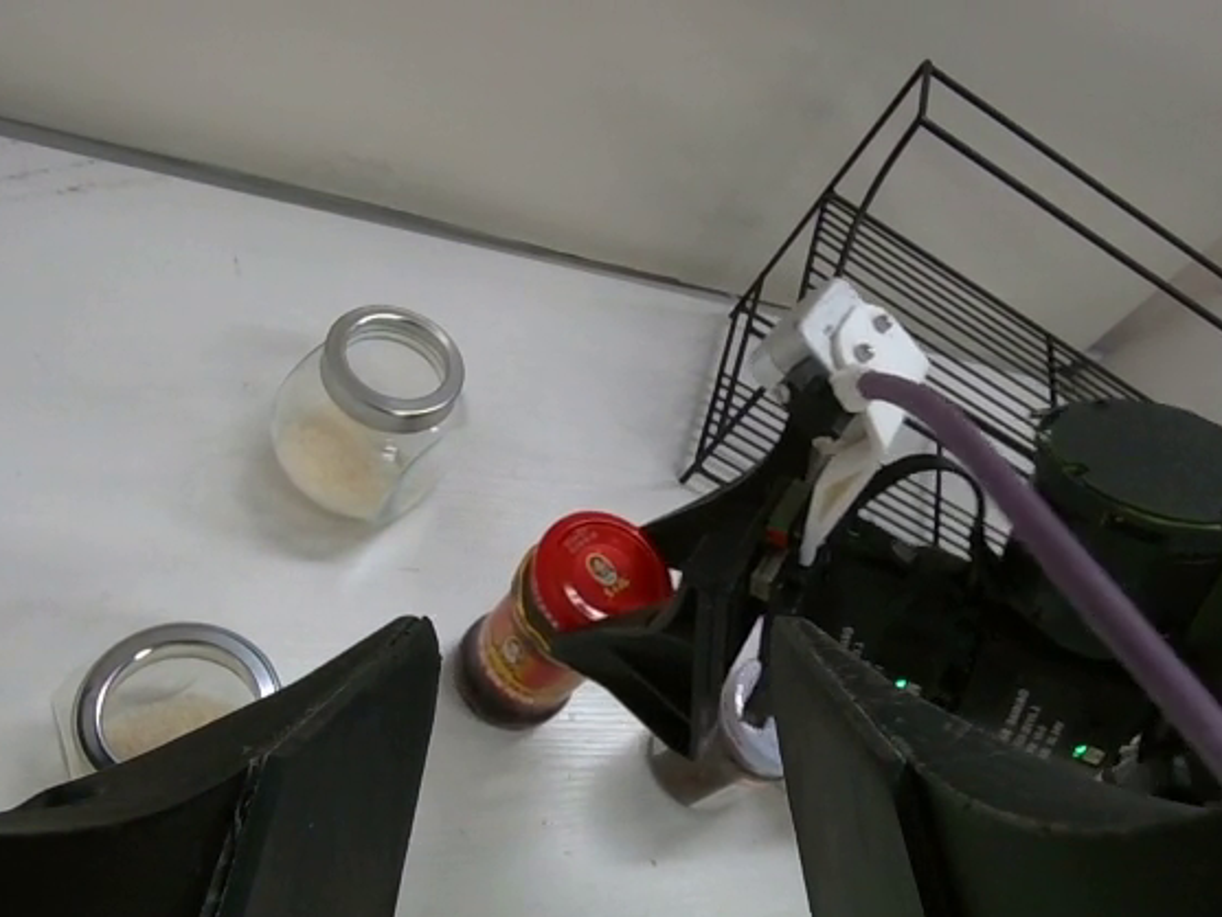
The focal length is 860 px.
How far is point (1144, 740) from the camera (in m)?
0.255
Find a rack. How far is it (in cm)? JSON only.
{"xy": [1003, 363], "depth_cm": 90.6}
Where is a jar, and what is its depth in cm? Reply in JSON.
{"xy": [369, 406], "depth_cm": 40.5}
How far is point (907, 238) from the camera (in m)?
0.757
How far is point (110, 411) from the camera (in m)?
0.456
